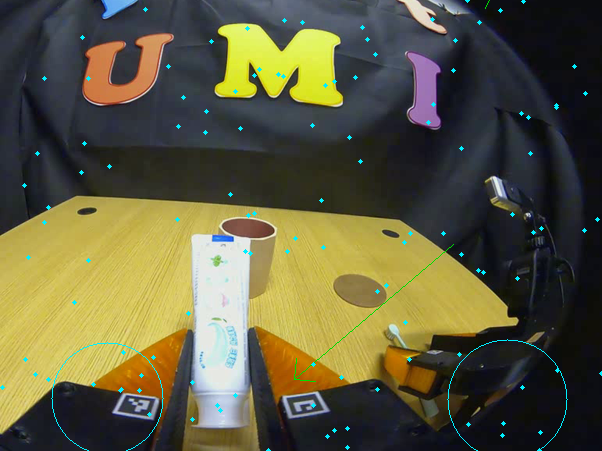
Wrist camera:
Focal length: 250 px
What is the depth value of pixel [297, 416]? 5.9 cm
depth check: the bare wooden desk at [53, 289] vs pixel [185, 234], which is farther pixel [185, 234]
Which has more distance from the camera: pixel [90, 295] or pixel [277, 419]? pixel [90, 295]
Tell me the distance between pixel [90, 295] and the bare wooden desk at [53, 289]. 6.5 cm
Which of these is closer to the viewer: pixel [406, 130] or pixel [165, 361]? pixel [165, 361]
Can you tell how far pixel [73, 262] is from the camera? 26.7 cm
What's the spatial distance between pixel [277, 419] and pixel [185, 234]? 45.7 cm
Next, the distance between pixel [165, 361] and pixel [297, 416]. 7.3 cm
